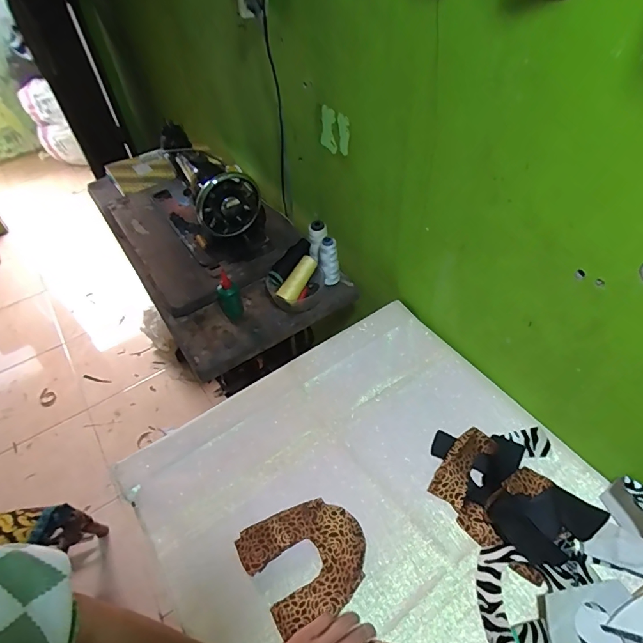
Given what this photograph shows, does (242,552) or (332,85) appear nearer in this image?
(242,552)

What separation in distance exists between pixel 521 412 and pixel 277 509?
16.77 inches

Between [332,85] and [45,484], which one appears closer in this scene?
[332,85]

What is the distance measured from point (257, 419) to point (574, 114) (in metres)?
0.62

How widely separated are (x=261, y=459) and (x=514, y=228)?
0.52 meters

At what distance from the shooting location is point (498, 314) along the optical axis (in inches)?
26.91

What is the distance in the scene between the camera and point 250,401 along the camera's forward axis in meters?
0.77

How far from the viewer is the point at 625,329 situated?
1.678 ft

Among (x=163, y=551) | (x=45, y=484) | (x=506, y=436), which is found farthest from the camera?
(x=45, y=484)

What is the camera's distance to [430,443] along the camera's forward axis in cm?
69.9

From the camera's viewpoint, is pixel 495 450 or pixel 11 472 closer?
pixel 495 450

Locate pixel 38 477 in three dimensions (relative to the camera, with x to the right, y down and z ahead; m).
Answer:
(-0.973, 0.538, 1.471)

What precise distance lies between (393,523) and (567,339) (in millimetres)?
360

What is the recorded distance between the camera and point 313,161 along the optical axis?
976 millimetres

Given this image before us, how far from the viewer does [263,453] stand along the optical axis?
709 millimetres

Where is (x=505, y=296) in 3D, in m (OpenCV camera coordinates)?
(0.281, -0.038, 0.651)

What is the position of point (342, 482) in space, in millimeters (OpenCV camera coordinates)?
(32, 251, 668)

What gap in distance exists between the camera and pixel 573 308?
0.56 m

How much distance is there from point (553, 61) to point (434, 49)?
15.5cm

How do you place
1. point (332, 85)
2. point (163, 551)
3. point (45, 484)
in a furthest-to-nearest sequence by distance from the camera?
1. point (45, 484)
2. point (332, 85)
3. point (163, 551)

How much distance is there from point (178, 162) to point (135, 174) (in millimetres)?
305

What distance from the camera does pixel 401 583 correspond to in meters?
0.58

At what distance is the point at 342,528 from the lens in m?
0.61
